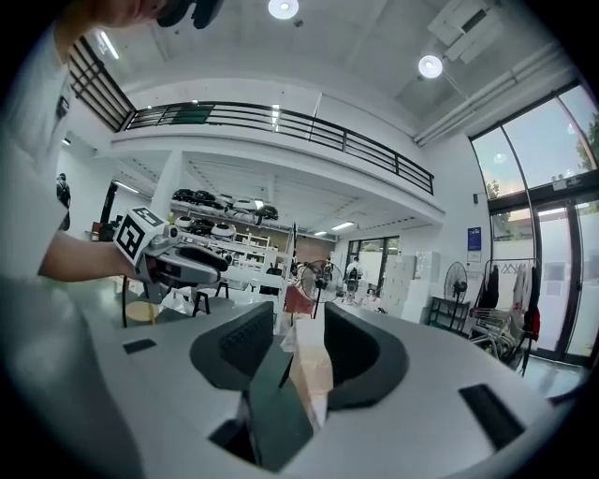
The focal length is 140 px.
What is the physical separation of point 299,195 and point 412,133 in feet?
12.092

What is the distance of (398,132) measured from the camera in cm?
284.7

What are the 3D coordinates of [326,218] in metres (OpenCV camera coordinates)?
(0.889, -0.593, 4.838)

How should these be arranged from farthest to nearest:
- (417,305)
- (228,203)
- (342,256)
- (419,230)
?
(342,256) > (419,230) > (417,305) > (228,203)

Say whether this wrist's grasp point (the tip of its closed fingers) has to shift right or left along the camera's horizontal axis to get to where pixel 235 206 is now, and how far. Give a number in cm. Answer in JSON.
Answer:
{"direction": "left", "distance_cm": 86.1}

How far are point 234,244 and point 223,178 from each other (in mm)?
2112

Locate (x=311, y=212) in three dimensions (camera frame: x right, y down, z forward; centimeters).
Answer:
(34.9, -74.3, 457.7)

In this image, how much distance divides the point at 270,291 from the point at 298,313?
0.931 meters

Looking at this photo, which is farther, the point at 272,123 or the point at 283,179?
the point at 283,179

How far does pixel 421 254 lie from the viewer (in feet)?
8.609

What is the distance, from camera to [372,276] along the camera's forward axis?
481.9 cm

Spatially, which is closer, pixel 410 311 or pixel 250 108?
pixel 250 108

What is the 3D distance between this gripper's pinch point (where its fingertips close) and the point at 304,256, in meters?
6.545

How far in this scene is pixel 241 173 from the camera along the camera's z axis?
266.4 centimetres

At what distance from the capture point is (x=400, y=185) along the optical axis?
2105 mm

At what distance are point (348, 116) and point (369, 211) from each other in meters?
2.465

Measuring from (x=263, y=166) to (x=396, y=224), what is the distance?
4.083 meters

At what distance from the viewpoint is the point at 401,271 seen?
3019 millimetres

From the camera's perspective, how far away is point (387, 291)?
3343mm

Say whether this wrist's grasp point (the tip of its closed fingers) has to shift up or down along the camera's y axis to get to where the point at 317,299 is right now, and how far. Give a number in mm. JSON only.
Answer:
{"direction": "down", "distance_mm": 1055}

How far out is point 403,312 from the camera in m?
2.569

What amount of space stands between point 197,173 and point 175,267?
368.0cm

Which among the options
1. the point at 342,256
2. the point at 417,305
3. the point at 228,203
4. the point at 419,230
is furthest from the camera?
the point at 342,256

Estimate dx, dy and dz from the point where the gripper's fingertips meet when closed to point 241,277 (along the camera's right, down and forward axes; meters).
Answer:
(-0.850, 0.561, 1.832)

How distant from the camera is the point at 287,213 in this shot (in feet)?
16.913

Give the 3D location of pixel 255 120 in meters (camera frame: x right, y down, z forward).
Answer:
(-0.793, -2.012, 2.001)

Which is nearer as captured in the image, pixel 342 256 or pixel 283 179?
pixel 283 179
